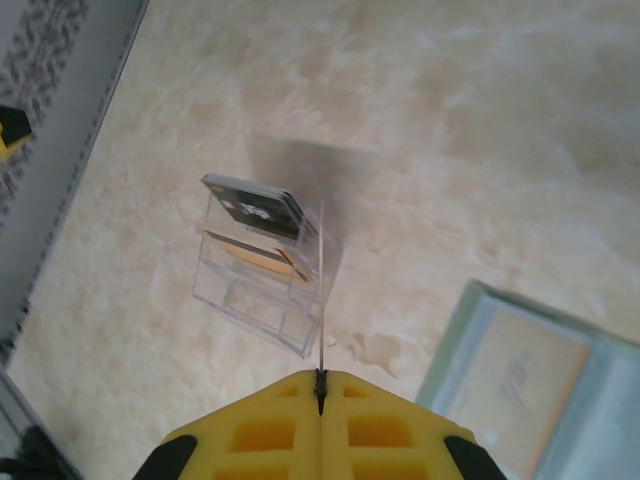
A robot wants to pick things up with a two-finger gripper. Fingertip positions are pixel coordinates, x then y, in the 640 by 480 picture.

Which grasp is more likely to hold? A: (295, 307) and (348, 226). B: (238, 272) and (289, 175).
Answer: B

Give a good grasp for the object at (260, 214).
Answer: [[234, 271], [280, 179]]

